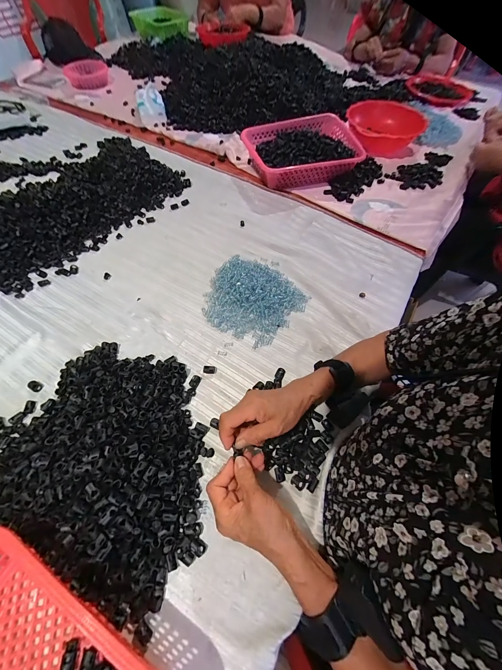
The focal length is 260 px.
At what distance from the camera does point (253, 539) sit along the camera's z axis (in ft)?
0.884

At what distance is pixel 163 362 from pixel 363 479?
1.102 ft

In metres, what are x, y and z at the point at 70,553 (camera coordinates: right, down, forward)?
(-0.209, 0.254, 0.300)

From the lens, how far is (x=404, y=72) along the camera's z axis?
1.203 meters

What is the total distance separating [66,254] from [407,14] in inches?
74.97

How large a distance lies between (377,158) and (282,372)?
2.675 ft

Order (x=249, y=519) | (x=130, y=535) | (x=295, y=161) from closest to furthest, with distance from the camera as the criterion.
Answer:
1. (x=249, y=519)
2. (x=130, y=535)
3. (x=295, y=161)

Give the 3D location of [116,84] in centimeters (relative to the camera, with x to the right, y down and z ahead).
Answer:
(-52.4, -97.8, 100.6)

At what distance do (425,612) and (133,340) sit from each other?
1.581 ft

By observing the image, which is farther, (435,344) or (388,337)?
(388,337)

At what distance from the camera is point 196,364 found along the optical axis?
0.451 m

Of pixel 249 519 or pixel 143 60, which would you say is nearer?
pixel 249 519

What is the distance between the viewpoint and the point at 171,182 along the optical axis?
2.276ft

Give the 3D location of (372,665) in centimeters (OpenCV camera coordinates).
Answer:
(11.0, 29.8, 23.3)

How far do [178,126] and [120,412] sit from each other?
3.048ft

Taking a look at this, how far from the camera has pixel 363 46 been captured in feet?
4.244

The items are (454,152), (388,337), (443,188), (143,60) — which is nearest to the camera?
(388,337)

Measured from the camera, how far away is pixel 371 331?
19.75 inches

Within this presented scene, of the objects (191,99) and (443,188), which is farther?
(191,99)

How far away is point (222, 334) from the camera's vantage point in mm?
486

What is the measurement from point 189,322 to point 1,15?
2.578m

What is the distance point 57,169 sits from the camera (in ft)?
2.416

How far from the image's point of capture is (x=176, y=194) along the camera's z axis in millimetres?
690
